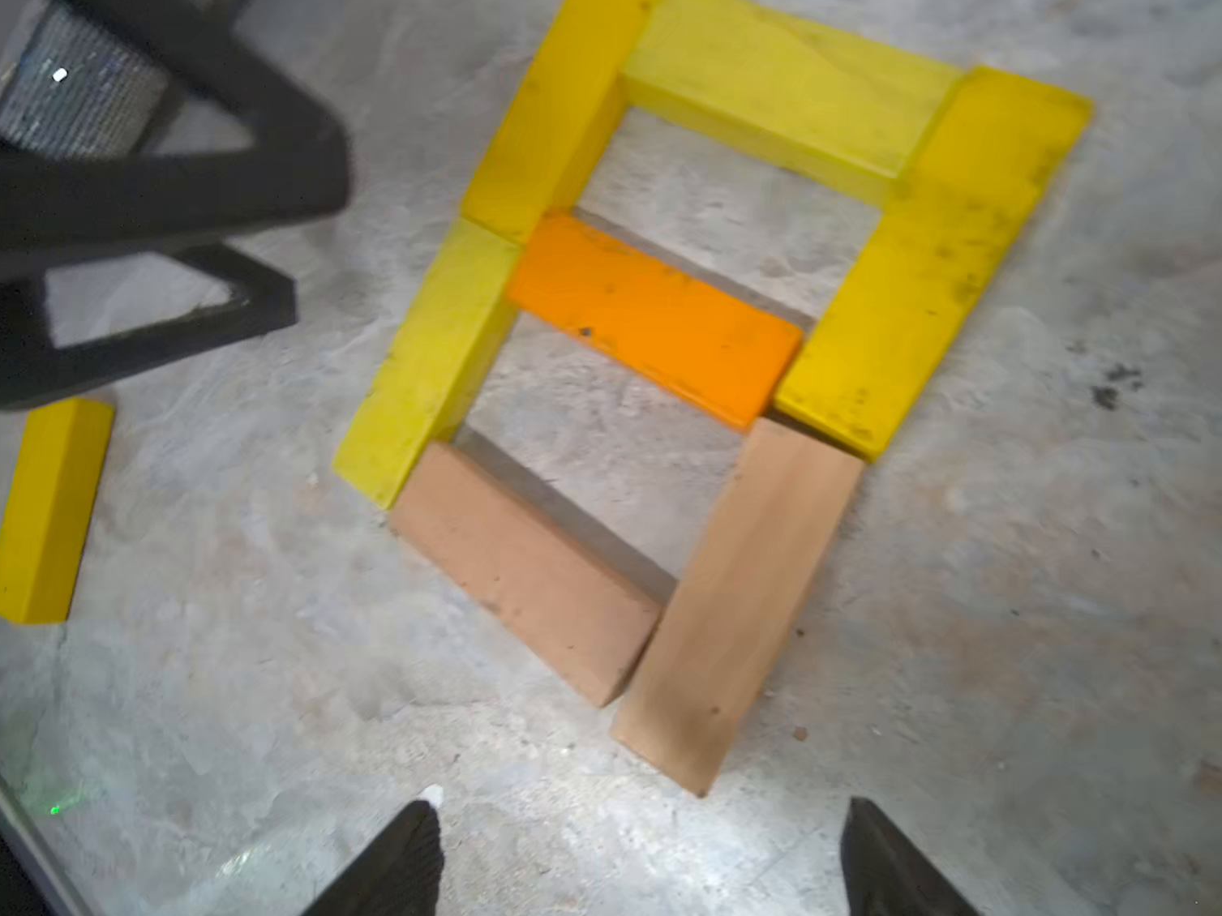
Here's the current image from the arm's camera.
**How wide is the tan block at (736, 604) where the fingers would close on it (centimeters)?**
3.1 centimetres

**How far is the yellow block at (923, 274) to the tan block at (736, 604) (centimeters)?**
9.2 centimetres

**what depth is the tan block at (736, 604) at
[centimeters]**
14.4 centimetres

